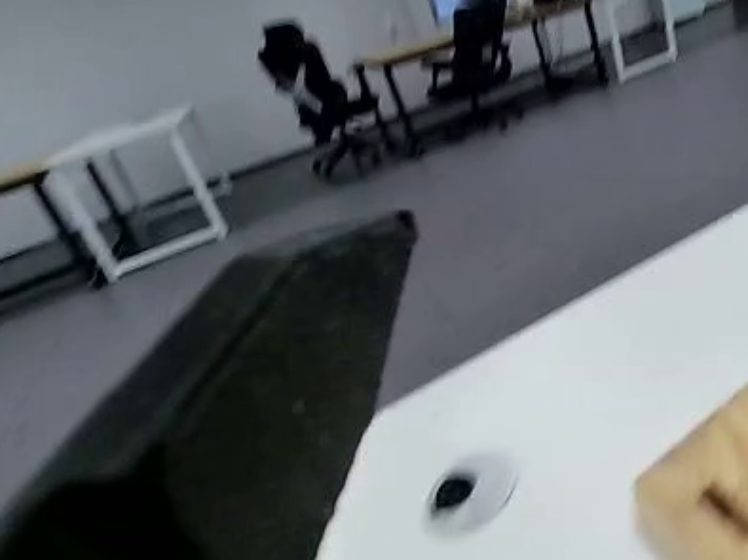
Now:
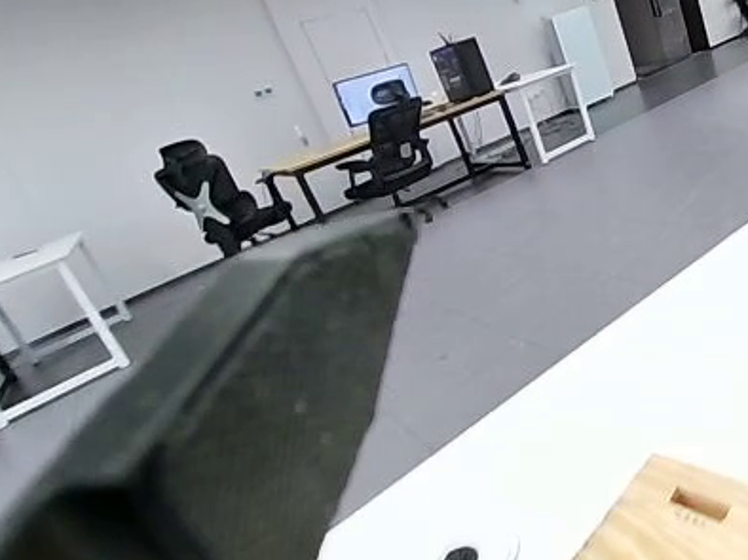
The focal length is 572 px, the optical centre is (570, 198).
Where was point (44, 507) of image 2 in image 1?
on the gripper
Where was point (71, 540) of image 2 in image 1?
on the gripper
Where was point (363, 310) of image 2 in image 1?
on the gripper
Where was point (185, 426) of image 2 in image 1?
on the gripper
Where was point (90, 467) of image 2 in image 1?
on the gripper
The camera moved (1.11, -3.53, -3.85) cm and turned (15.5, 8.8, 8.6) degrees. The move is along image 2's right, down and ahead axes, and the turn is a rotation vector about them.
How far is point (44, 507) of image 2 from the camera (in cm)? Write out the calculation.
Same point in image 1: it moves with the camera, so can't triangulate
Estimated depth: about 4.5 cm
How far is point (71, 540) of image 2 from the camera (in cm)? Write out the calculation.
Same point in image 1: it moves with the camera, so can't triangulate
Estimated depth: about 4.6 cm
